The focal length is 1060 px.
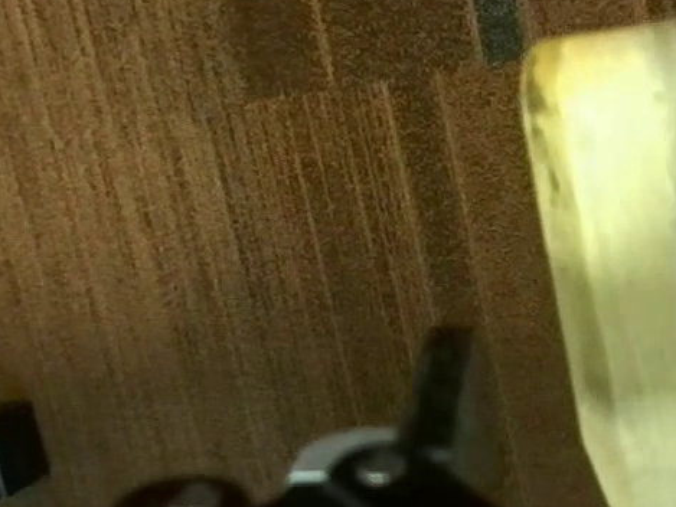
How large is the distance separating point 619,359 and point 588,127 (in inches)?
1.37

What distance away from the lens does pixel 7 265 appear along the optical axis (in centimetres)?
147.3

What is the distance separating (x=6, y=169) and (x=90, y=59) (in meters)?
0.20

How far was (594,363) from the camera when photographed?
0.16 metres

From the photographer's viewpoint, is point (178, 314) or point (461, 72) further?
point (178, 314)

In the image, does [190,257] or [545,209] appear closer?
[545,209]

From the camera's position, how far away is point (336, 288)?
122.3cm

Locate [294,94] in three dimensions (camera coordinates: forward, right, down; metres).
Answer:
(1.184, -0.044, -0.174)

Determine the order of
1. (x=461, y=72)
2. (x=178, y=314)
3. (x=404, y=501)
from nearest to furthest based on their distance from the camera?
(x=404, y=501) → (x=461, y=72) → (x=178, y=314)

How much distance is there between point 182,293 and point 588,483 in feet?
1.77

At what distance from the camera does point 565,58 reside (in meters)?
0.15

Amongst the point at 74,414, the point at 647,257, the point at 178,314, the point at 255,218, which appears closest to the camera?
the point at 647,257

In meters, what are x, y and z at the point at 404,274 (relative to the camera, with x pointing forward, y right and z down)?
(1.173, 0.074, 0.023)

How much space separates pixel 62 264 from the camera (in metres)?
1.43

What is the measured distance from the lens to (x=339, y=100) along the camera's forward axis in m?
1.16

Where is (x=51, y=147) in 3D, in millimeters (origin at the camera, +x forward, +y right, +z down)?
(1382, -338, -129)

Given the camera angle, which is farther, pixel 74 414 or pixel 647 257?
pixel 74 414

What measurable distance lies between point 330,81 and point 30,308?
556 mm

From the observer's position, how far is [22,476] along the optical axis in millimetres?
1518

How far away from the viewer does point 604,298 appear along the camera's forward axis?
5.92 inches

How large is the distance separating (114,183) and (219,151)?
0.529ft

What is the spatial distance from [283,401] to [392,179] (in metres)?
0.32

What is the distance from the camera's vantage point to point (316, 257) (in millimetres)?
1228
